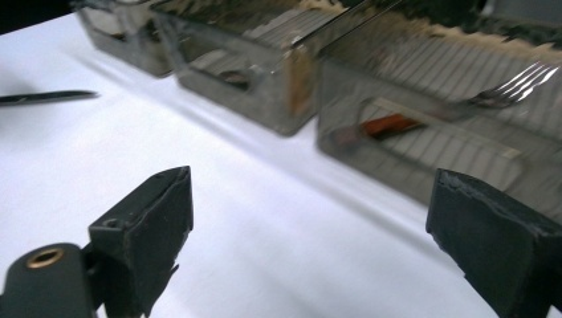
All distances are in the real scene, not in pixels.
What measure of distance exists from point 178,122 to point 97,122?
7.9 cm

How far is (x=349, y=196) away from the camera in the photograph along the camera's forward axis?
0.194 meters

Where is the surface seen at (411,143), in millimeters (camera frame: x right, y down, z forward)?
(101, -12, 223)

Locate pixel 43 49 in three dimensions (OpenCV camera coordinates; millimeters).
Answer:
(-321, -148, 386)

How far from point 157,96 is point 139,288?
0.864ft

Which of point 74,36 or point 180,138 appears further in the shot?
point 74,36

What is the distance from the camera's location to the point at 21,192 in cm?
21.4

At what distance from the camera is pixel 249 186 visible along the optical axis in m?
0.205

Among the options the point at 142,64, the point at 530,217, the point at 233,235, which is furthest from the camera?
the point at 142,64

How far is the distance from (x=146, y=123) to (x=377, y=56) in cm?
21.1

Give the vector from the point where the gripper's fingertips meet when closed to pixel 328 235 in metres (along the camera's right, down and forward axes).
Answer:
(0.020, 0.040, 0.063)

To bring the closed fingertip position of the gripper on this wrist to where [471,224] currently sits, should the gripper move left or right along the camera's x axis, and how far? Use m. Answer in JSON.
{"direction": "right", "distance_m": 0.042}

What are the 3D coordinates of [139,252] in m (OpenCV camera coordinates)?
(-0.031, 0.020, 0.063)

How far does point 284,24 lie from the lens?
39.0 cm

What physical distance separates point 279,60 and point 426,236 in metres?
0.142

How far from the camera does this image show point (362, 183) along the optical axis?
0.657ft

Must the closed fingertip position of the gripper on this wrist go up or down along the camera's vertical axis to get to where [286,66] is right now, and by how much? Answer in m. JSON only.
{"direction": "up", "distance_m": 0.067}

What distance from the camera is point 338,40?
17.9 cm

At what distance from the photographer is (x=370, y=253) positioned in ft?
0.544

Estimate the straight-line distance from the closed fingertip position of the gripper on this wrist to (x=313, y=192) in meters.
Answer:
0.088

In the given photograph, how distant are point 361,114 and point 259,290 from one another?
0.116m

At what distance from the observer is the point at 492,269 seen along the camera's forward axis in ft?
0.227

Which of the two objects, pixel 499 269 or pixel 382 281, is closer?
pixel 499 269

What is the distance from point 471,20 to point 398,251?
296mm

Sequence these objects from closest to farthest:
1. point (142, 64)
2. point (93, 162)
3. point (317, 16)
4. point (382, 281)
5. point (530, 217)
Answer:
1. point (530, 217)
2. point (382, 281)
3. point (93, 162)
4. point (142, 64)
5. point (317, 16)

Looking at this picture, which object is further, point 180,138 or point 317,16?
point 317,16

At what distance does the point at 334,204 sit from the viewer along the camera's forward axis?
0.190 metres
